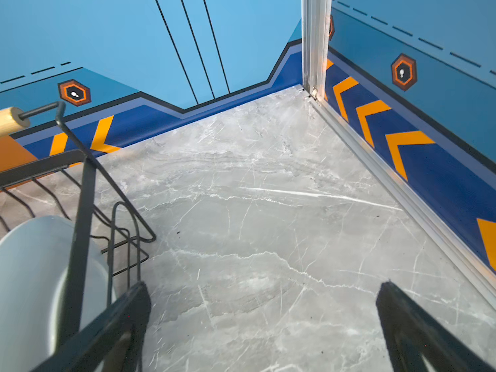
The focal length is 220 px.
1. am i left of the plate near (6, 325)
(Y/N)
N
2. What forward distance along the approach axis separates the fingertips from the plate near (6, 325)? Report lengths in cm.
1.6 cm
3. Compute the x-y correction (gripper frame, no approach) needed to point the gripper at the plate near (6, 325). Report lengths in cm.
left 14.8 cm and down 4.7 cm
